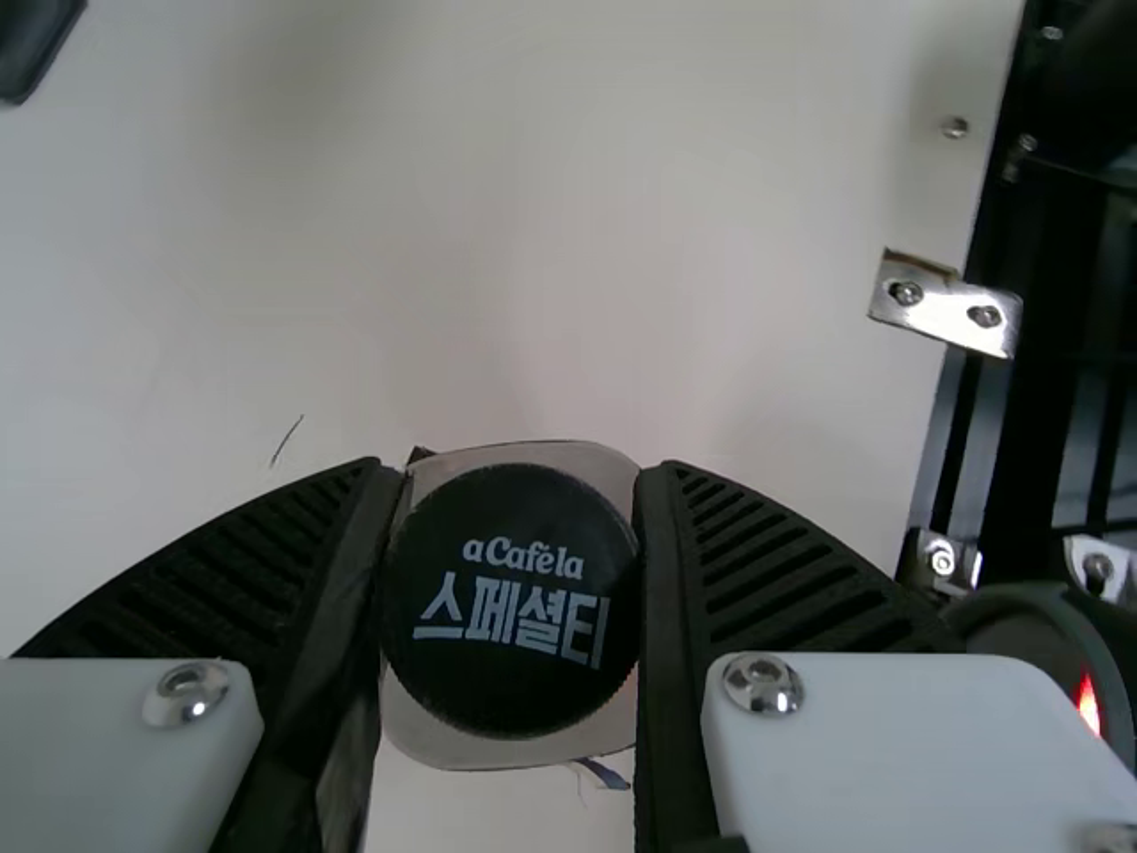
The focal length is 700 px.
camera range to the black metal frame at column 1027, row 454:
32 cm
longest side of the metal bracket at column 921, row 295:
7 cm
